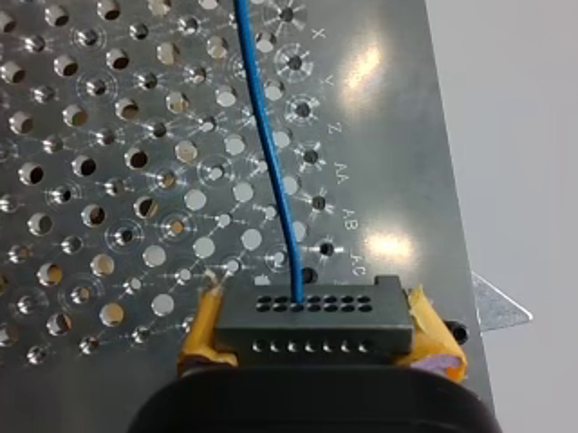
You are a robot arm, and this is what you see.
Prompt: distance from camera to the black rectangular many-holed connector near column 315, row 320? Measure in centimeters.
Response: 11.5 cm

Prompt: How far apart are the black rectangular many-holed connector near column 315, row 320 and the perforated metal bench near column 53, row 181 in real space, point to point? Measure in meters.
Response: 0.146 m

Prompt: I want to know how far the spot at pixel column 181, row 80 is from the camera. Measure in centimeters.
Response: 22.4 cm

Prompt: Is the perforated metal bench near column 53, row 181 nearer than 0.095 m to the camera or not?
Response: No

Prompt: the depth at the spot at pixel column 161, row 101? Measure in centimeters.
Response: 22.3 cm

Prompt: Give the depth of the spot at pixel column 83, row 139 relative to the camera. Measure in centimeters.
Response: 21.9 cm

